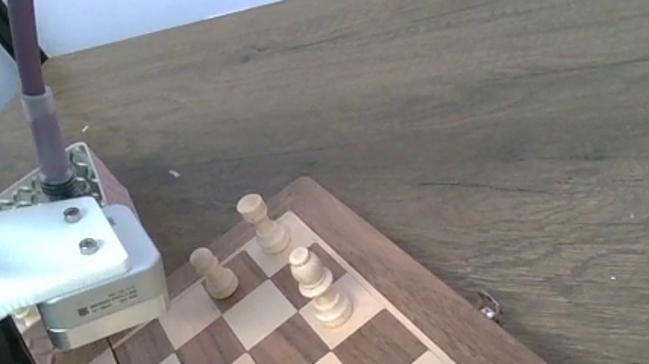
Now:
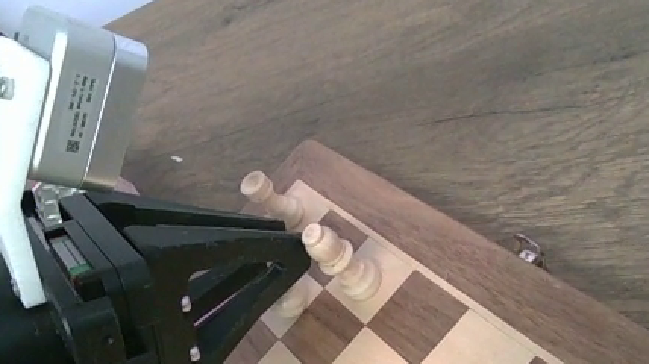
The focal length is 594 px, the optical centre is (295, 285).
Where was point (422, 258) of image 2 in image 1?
[393, 299]
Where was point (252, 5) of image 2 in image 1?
[272, 49]
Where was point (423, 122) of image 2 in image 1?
[412, 181]
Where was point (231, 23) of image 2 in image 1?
[249, 61]
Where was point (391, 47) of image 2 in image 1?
[394, 111]
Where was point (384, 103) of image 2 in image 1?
[379, 159]
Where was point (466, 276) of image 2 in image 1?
[430, 321]
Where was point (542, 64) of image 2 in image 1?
[525, 151]
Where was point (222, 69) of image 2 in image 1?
[233, 100]
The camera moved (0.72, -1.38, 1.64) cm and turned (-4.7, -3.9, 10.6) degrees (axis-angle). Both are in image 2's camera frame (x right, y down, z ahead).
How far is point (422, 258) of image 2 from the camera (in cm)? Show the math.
Match in image 1: (393, 299)
Lens distortion: small
Without the rotation = (393, 299) rotated by (4.7, 3.9, -10.6) degrees = (432, 228)
Shift in y = 228 - 258 = -30 px
Pixels from centre = 228 - 285 = -57 px
Depth = (focal length * move down - pixels from centre * move ahead) / shift = (594 * (-1.38) - (-57) * 1.64) / (-30) = (-819.72 - (-93.48)) / (-30) = -726.24 / (-30) = 24.2 cm
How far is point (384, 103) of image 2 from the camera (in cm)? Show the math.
Match in image 1: (379, 159)
Lens distortion: small
Without the rotation = (379, 159) rotated by (4.7, 3.9, -10.6) degrees = (393, 88)
Shift in y = 88 - 103 = -15 px
Pixels from centre = 88 - 285 = -197 px
Depth = (focal length * move down - pixels from centre * move ahead) / shift = (594 * (-1.38) - (-197) * 1.64) / (-15) = (-819.72 - (-323.08)) / (-15) = -496.64 / (-15) = 33.1 cm
